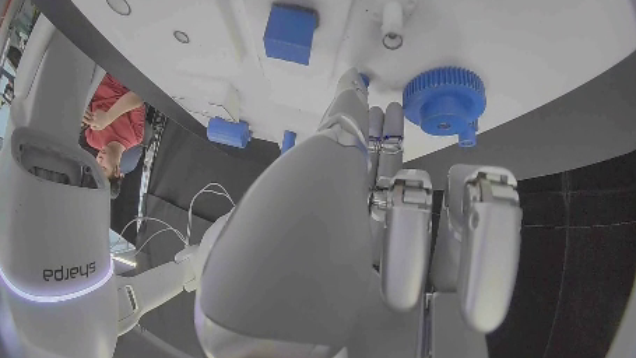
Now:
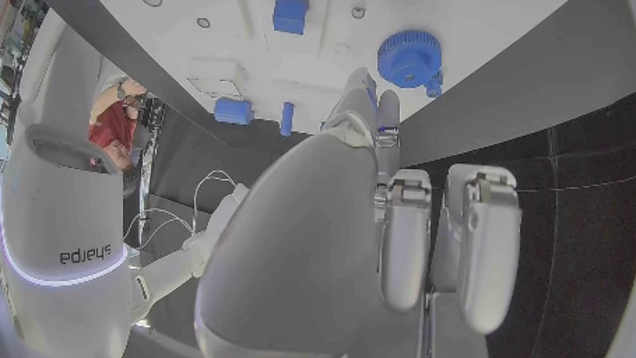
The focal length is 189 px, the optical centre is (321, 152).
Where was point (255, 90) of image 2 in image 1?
[251, 111]
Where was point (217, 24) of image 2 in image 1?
[198, 40]
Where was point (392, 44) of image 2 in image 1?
[425, 83]
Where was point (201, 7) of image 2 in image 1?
[177, 18]
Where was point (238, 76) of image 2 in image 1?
[231, 97]
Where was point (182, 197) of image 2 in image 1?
[180, 201]
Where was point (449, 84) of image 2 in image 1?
[481, 129]
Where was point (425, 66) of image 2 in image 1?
[464, 113]
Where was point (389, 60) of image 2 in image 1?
[418, 102]
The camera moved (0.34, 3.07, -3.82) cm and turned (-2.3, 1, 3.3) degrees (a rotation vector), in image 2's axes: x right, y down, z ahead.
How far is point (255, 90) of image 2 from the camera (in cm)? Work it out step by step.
Match in image 1: (251, 111)
Lens distortion: too large to triangulate
Depth ≈ 26.9 cm
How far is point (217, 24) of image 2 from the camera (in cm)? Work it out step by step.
Match in image 1: (198, 40)
Lens distortion: too large to triangulate
Depth ≈ 13.8 cm
